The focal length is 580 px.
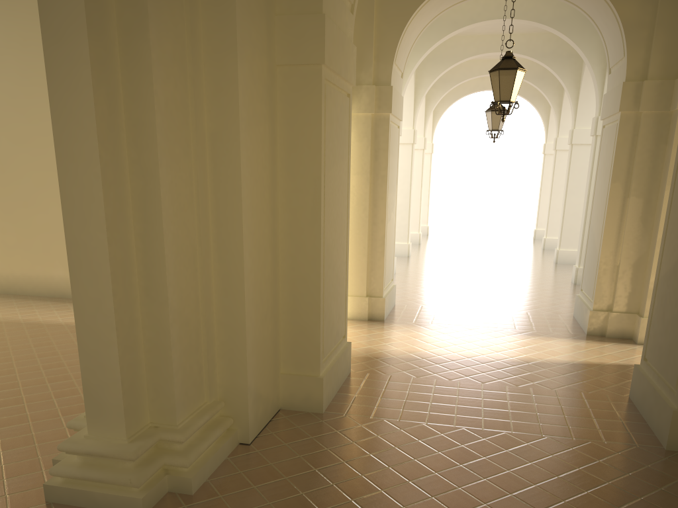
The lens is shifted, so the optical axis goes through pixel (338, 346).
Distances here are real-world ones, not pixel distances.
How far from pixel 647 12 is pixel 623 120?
150 cm

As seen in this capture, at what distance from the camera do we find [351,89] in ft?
22.3

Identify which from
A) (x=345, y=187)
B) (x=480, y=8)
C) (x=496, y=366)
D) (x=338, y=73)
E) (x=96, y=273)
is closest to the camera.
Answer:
(x=96, y=273)

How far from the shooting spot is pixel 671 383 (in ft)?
19.2

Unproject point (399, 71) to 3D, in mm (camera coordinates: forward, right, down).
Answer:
(10418, 1089, -4951)

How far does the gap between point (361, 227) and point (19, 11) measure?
7.52 metres

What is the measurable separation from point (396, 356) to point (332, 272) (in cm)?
237

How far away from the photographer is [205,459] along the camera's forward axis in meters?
5.07

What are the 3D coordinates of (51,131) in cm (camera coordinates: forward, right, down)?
(1121, -556, -415)

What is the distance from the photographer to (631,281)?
31.2ft

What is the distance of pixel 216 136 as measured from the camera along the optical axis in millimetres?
4936

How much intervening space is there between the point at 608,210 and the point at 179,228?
294 inches

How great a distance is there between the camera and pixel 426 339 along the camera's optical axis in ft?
31.1

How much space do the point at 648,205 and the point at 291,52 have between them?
6475 mm

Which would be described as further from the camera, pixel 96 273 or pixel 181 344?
pixel 181 344

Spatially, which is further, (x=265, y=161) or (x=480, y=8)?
(x=480, y=8)

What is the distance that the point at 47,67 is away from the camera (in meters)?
3.94

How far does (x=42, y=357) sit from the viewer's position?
8267 millimetres

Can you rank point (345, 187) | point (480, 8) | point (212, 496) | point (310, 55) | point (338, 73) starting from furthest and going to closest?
point (480, 8) > point (345, 187) > point (338, 73) > point (310, 55) > point (212, 496)

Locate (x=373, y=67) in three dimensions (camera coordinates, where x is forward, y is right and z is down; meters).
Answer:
(9.55, 0.56, -4.60)

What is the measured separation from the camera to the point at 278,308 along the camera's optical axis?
6.23 meters

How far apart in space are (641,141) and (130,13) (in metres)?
7.87

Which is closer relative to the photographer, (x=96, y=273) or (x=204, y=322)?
(x=96, y=273)
